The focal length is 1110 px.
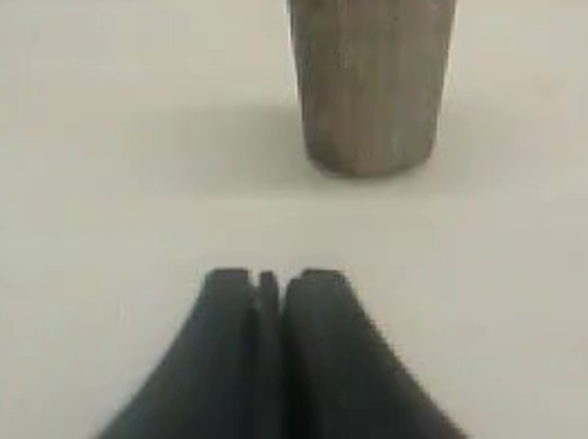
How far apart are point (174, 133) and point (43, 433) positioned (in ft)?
0.648

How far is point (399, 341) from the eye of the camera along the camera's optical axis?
1.350ft

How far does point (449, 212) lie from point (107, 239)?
146 millimetres

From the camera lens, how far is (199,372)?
0.093m

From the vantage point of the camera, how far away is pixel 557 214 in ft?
1.547

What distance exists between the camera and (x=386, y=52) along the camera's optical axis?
458mm

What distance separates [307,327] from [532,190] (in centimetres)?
40.1

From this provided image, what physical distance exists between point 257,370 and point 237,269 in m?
0.353

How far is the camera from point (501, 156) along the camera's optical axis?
20.16 inches

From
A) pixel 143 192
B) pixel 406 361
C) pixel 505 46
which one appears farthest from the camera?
pixel 505 46

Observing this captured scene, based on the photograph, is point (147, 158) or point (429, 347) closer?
point (429, 347)

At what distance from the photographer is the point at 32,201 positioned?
1.624ft

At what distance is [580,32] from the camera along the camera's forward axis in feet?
2.029

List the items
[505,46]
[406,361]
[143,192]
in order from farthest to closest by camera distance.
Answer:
[505,46], [143,192], [406,361]

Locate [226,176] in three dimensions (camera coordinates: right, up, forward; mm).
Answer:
(-31, 20, 506)

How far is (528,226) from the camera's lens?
0.466 m

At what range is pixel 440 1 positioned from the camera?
1.496 feet

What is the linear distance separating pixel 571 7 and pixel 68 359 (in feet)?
1.253

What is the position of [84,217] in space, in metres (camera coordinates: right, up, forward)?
(-0.091, 0.001, 0.482)

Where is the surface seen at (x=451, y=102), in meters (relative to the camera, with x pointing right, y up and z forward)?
(0.080, 0.059, 0.556)

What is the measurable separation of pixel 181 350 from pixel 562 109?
0.477 m

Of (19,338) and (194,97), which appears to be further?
(194,97)
